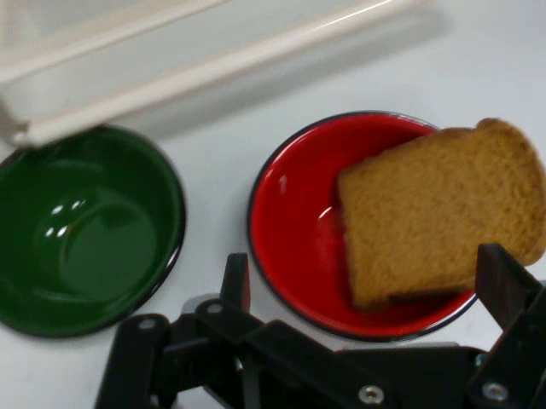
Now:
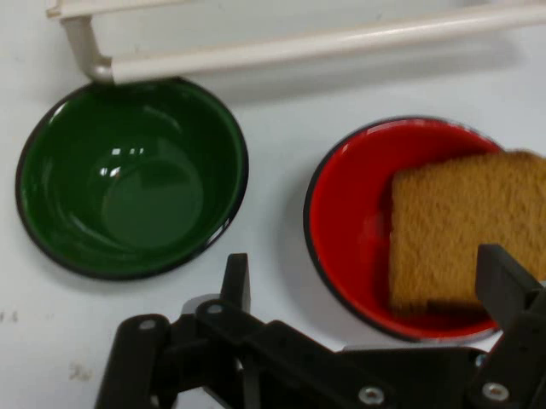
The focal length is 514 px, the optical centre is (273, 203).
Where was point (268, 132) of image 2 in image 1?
[210, 154]
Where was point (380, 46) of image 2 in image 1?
[293, 50]
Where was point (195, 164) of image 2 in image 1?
[142, 203]
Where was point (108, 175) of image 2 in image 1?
[56, 234]
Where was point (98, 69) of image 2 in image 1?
[17, 137]
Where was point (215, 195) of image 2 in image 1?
[165, 231]
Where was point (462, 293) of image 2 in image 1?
[418, 282]
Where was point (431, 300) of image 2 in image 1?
[391, 294]
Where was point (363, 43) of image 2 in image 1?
[275, 52]
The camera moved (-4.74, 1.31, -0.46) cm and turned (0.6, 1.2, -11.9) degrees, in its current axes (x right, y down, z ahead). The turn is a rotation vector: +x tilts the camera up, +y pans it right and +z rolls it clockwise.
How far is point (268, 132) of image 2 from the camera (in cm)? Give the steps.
Match in image 1: (210, 154)
Lens distortion: small
Corrected for the turn = (210, 154) rotated by (-0.6, -1.2, 11.9) degrees = (210, 146)
Parallax in x = 210 - 268 = -58 px
Pixels from centre = 210 - 273 = -63 px
Depth = (focal length * move right - pixels from centre * move ahead) / parallax = (514 * (-4.74) - (-63) * (-0.46)) / (-58) = (-2436.36 - 28.98) / (-58) = -2465.34 / (-58) = 42.5 cm
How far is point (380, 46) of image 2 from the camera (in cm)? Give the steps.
Match in image 1: (293, 50)
Lens distortion: small
Corrected for the turn = (293, 50) rotated by (-0.6, -1.2, 11.9) degrees = (313, 62)
Parallax in x = 313 - 380 = -67 px
Pixels from centre = 313 - 273 = 40 px
Depth = (focal length * move right - pixels from centre * move ahead) / parallax = (514 * (-4.74) - 40 * (-0.46)) / (-67) = (-2436.36 - (-18.4)) / (-67) = -2417.96 / (-67) = 36.1 cm
